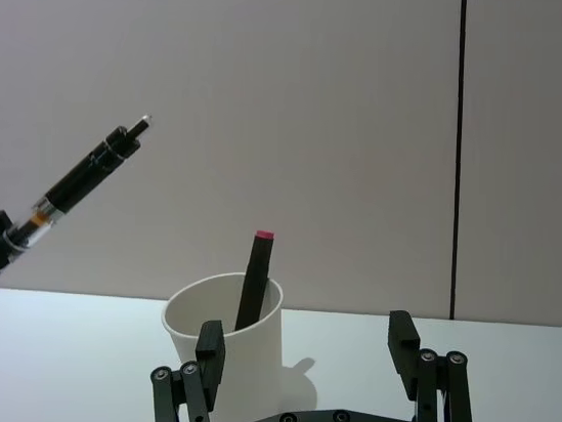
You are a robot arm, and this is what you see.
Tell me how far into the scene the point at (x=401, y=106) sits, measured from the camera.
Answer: 0.37 meters
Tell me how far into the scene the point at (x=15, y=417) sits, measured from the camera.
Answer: 0.37 meters
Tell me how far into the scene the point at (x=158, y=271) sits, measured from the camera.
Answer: 0.52 meters
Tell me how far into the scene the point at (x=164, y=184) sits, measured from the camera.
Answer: 0.48 meters
